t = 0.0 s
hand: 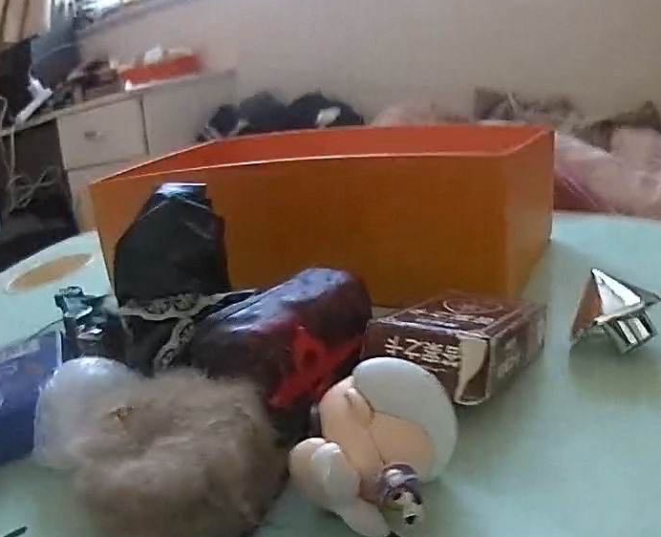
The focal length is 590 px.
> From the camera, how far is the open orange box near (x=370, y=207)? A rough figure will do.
0.24 m from the camera.
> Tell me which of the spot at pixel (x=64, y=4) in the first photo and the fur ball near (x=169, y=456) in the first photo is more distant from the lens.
That's the spot at pixel (x=64, y=4) in the first photo.
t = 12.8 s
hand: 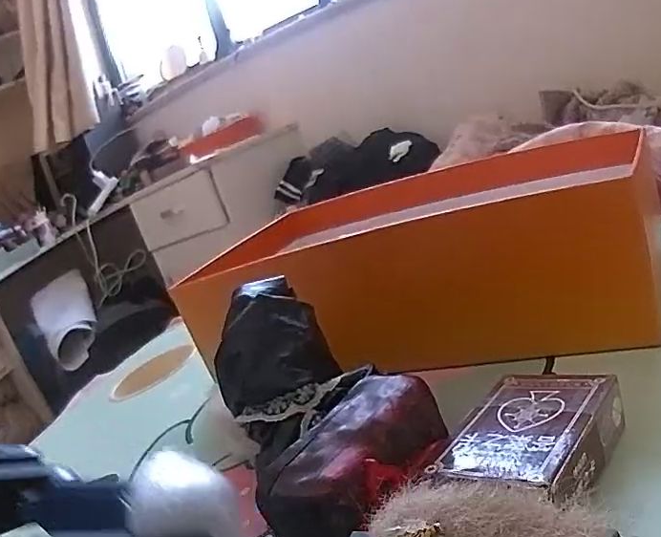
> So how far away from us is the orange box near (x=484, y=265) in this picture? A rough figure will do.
0.22 m, roughly.
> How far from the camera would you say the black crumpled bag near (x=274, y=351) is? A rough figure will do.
0.20 m, roughly.
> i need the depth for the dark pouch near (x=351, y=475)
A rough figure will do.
The camera is 0.13 m from the dark pouch near (x=351, y=475).
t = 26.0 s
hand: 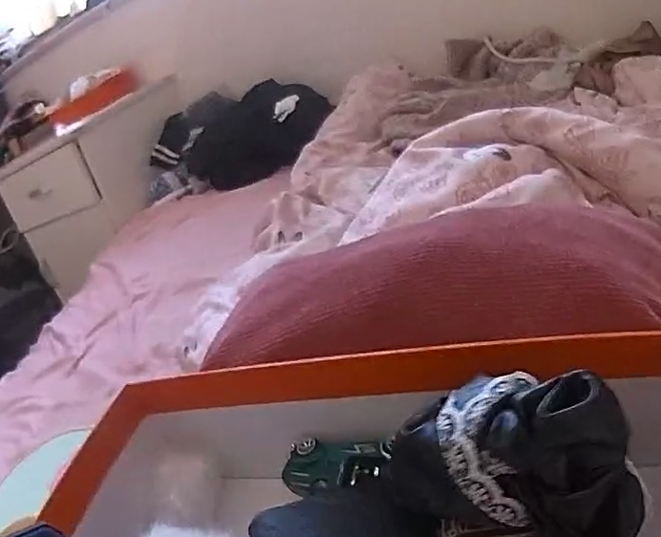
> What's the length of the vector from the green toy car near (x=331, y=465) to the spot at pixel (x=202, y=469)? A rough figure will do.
Just about 0.07 m.
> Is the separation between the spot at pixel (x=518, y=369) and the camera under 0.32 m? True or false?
True.
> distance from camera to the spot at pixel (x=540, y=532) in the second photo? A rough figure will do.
It's about 0.10 m away.
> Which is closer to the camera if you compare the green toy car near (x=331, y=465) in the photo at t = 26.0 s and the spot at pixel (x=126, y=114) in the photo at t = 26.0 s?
The green toy car near (x=331, y=465) in the photo at t = 26.0 s is closer to the camera.
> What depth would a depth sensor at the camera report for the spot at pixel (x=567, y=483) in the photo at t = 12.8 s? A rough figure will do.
0.13 m.
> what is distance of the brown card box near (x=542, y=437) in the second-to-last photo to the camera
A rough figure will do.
Somewhere near 0.14 m.
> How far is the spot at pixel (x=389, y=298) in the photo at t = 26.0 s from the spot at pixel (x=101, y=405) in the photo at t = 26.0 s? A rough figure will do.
They're about 0.60 m apart.
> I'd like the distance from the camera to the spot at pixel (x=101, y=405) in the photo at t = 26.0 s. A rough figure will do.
Looks like 0.76 m.
